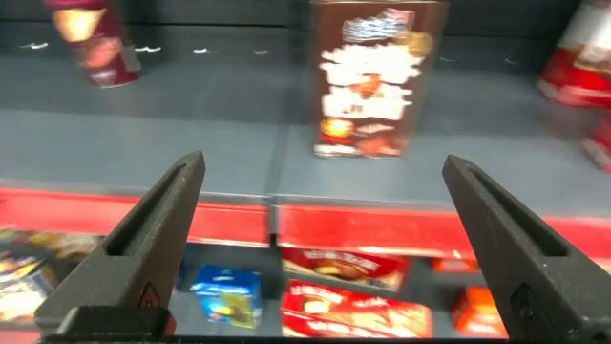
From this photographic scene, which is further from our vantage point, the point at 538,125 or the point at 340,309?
the point at 340,309

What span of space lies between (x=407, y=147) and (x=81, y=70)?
0.472 metres

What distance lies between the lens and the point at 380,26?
24.7 centimetres

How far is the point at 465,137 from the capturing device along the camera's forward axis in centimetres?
35.0

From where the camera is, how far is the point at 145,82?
1.421 feet

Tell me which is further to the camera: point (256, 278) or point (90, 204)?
point (256, 278)

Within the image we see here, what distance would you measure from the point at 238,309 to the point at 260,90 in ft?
1.182

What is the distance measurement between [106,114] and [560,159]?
1.716ft

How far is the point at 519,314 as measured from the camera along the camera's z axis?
7.9 cm

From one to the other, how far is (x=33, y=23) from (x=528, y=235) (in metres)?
0.727

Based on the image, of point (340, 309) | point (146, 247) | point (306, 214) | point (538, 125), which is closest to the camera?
point (146, 247)

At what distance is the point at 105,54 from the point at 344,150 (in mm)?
342

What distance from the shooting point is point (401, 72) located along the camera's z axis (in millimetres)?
269

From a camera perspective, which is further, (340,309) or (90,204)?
(340,309)

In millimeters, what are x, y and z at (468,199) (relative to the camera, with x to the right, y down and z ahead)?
(55, 9, 103)

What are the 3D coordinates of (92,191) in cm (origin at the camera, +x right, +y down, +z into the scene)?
(-20.4, 1.9, 29.8)

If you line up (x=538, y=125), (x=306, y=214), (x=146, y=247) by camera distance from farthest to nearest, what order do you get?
(x=538, y=125), (x=306, y=214), (x=146, y=247)

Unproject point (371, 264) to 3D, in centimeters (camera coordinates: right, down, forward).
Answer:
(11.5, 15.7, 52.7)

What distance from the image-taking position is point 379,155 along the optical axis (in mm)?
323

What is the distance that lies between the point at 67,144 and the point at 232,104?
0.187 metres

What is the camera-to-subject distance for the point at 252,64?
46.0 centimetres

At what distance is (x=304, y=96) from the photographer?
40.7cm

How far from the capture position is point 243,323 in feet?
1.809
